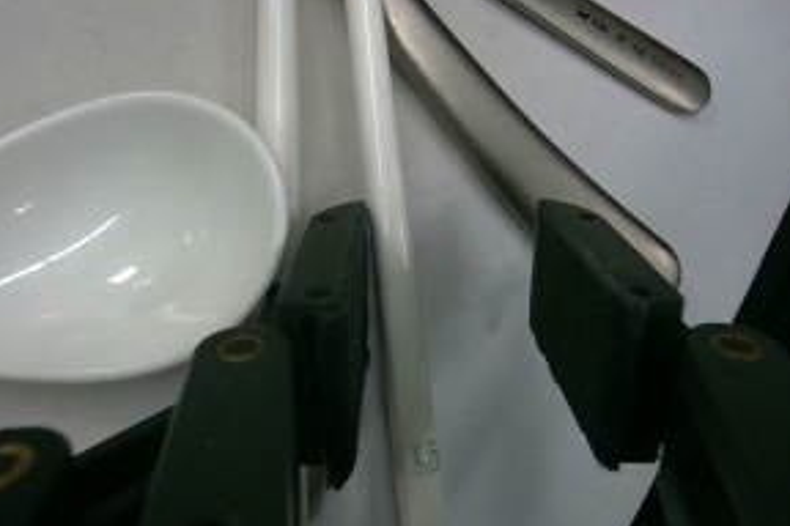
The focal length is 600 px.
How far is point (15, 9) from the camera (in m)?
0.106
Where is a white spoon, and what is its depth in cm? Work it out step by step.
Position in the image: (50, 267)
Edges: (54, 116), (54, 379)
Size in pixels = 379 - 116 = 263 px
Actual size ≈ 3.6 cm
Distance = focal length × actual size / size in pixels = 600 × 3.6 / 263 = 8.2 cm
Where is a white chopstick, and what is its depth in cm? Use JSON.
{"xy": [404, 360], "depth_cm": 9.9}
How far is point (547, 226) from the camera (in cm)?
8.8
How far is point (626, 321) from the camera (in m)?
0.067
